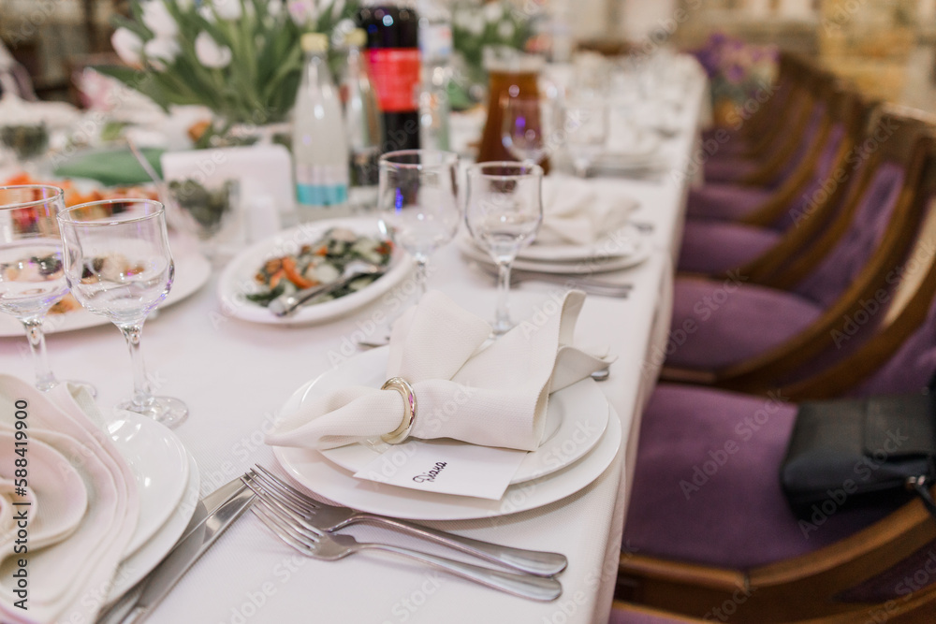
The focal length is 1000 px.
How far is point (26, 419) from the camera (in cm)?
62.0
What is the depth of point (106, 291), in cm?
70.2
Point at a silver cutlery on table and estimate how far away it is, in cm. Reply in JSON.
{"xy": [445, 539], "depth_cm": 60.0}
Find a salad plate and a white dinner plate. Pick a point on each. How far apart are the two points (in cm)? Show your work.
Salad plate: pixel (552, 451), depth ≈ 65.5 cm
White dinner plate: pixel (445, 503), depth ≈ 62.0 cm
Offset across the image ≈ 7.5 cm
Depth offset = 65.5 − 62.0 = 3.5 cm
Distance = √(offset across the image² + depth offset²) = √(7.5² + 3.5²) = 8.3 cm
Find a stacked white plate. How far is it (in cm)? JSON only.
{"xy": [529, 487], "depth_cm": 63.5}
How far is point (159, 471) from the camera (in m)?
0.63
